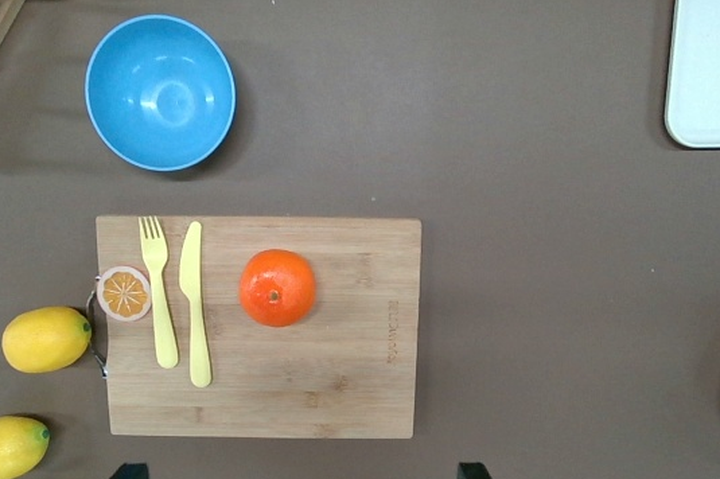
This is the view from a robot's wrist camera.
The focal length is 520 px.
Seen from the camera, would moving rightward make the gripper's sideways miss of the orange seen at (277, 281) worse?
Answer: yes
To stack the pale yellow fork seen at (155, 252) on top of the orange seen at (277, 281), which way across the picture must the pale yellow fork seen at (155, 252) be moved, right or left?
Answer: right
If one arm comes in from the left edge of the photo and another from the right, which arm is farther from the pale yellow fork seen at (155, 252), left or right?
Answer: right
